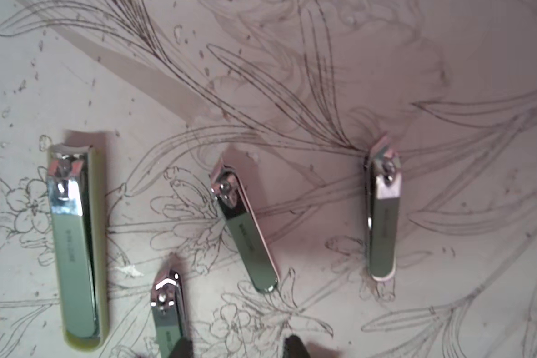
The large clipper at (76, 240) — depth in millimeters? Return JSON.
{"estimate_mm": 123}
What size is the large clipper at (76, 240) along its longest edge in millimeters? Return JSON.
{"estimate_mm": 84}
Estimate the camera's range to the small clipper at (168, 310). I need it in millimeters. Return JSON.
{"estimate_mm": 129}
